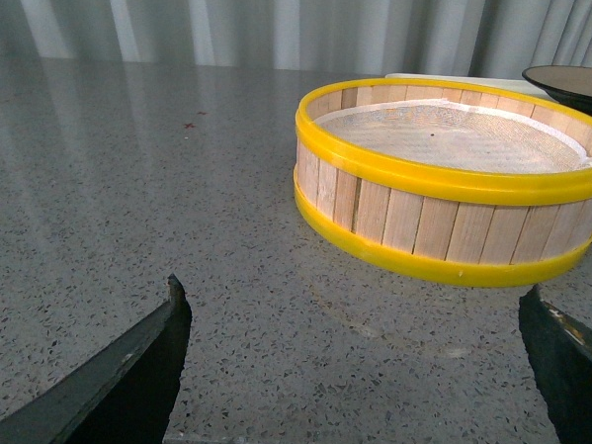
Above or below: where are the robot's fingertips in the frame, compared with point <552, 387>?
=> In the frame, the robot's fingertips are above point <552, 387>.
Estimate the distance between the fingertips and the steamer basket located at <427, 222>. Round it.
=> 12 cm from the fingertips.
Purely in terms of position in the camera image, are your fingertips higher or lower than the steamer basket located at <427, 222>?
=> In the camera image, the fingertips appear lower than the steamer basket located at <427, 222>.
